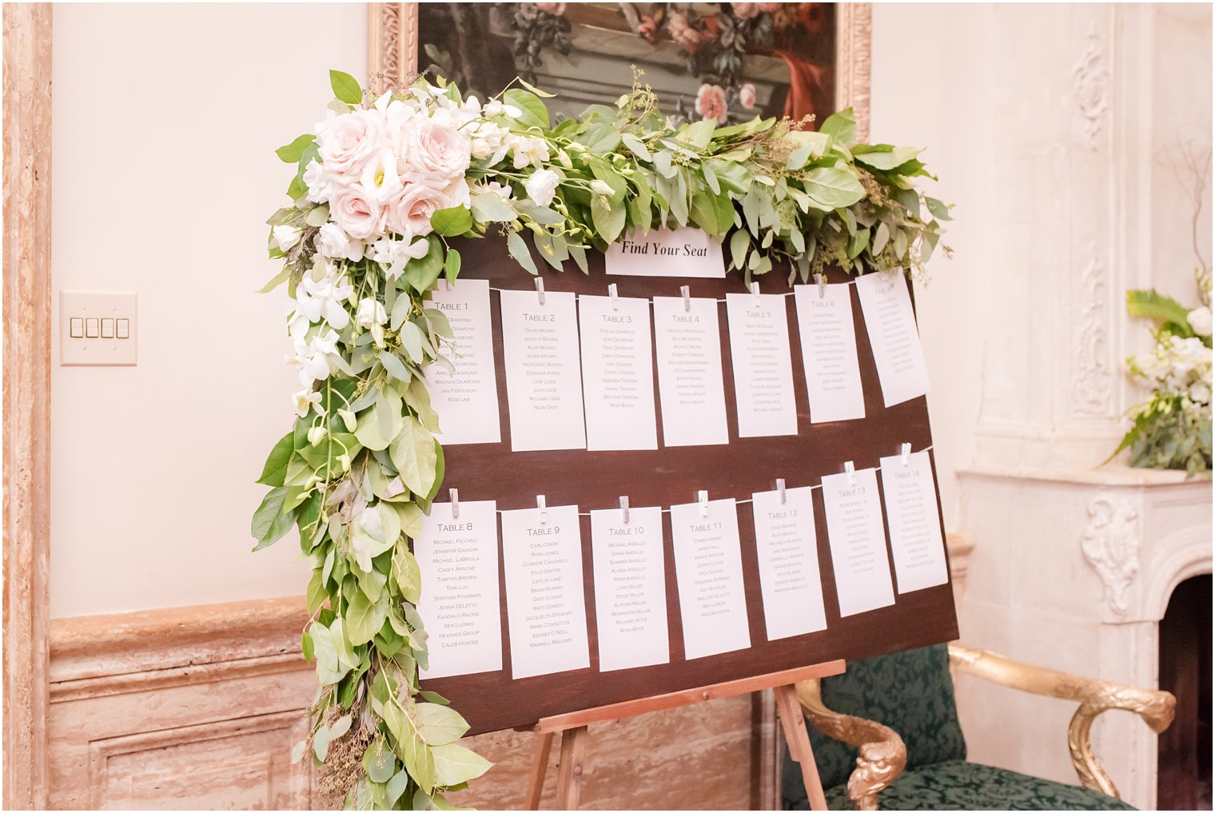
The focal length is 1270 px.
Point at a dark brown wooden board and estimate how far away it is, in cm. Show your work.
Location: (682, 486)
Endpoints: (437, 497), (951, 588)
Span in the image = √((951 - 437)² + (588 - 497)²) = 522 px
Real span ≈ 73.1 cm
Depth = focal length × real span / span in the image = 1270 × 73.1 / 522 = 177.8 cm
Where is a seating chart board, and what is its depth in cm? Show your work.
Location: (684, 488)
Endpoints: (429, 579), (932, 478)
Span in the image = √((932 - 429)² + (579 - 478)²) = 513 px
Real span ≈ 73.4 cm
Depth = focal length × real span / span in the image = 1270 × 73.4 / 513 = 181.7 cm
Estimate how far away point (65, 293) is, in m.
1.857
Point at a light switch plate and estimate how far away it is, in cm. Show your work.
Location: (97, 338)
Endpoints: (60, 296), (135, 361)
Span in the image = √((135 - 60)² + (361 - 296)²) = 99 px
Real span ≈ 14.7 cm
Depth = focal length × real span / span in the image = 1270 × 14.7 / 99 = 188.6 cm
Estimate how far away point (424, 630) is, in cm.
159.1
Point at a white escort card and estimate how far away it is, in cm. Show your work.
Location: (460, 588)
Endpoints: (460, 504), (463, 673)
Span in the image = √((463 - 460)² + (673 - 504)²) = 169 px
Real span ≈ 21.5 cm
Depth = focal length × real span / span in the image = 1270 × 21.5 / 169 = 161.6 cm
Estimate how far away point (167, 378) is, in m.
1.931
